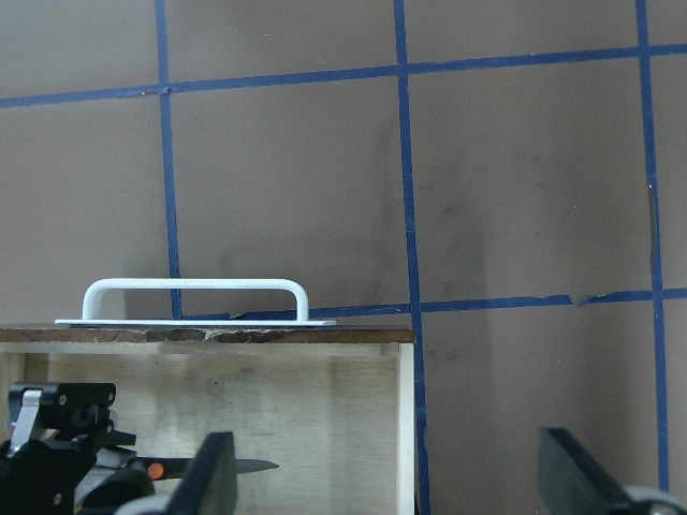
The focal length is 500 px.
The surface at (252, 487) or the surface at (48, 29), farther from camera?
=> the surface at (48, 29)
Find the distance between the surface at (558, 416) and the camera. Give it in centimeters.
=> 49.8 cm
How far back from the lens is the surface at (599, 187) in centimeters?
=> 49.2 cm
